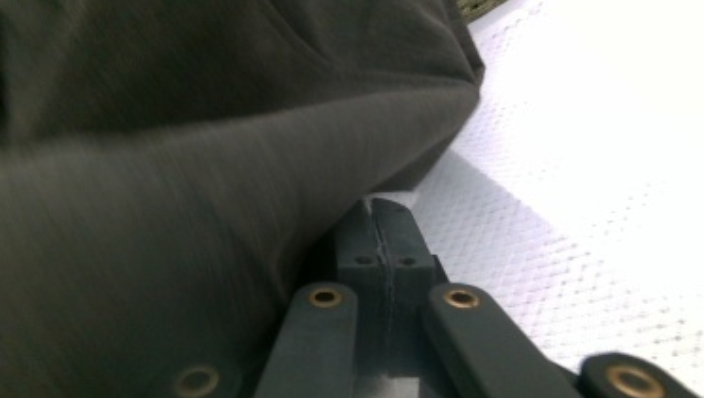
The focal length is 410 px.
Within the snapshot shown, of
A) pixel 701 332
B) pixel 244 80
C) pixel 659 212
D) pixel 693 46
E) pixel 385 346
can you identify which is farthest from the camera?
pixel 693 46

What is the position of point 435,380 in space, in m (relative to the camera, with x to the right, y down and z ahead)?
(0.014, 0.031, 0.071)

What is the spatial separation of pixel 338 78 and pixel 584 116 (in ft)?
0.651

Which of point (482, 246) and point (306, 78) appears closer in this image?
point (306, 78)

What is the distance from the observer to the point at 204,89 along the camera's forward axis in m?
0.106

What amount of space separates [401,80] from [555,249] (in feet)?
0.416

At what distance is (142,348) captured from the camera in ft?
0.215

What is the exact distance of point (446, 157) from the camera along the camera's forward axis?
0.887ft

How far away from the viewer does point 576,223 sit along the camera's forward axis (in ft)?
0.717

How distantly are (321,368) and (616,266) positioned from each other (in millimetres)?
193

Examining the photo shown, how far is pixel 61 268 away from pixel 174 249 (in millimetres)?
17

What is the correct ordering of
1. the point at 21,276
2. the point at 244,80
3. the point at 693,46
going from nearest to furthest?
1. the point at 21,276
2. the point at 244,80
3. the point at 693,46

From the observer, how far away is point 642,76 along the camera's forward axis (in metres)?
0.276

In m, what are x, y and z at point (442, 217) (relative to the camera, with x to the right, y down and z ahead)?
(0.052, 0.011, 0.240)

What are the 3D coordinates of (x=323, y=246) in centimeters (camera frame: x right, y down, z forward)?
(-0.7, 1.2, 9.9)

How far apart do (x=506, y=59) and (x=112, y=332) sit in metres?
0.329

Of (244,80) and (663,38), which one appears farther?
(663,38)

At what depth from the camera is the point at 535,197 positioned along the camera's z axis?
0.769 ft

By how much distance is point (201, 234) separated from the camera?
2.87 inches

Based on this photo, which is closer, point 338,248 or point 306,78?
point 338,248

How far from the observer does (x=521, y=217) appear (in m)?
0.228

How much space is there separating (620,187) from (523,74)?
118 mm

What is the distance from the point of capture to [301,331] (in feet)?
0.211
